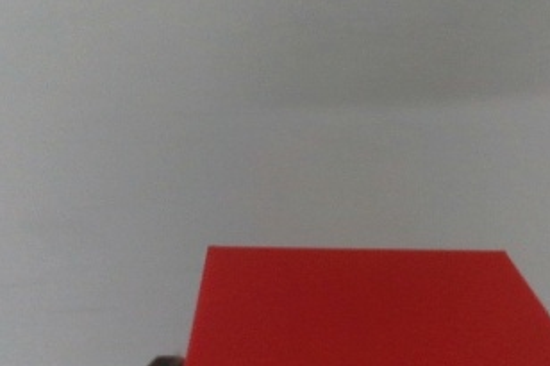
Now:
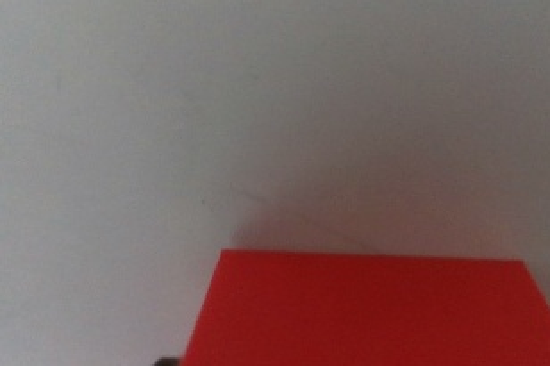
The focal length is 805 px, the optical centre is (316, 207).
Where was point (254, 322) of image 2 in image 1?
on the gripper
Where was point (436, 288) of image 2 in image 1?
moved
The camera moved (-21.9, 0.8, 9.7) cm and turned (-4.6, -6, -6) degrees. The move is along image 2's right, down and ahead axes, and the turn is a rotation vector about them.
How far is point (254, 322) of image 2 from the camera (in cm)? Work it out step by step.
In image 1: it moves with the camera, so can't triangulate
Depth: about 10.5 cm
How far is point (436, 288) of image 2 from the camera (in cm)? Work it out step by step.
In image 1: it moved, so can't triangulate
Depth: about 11.7 cm
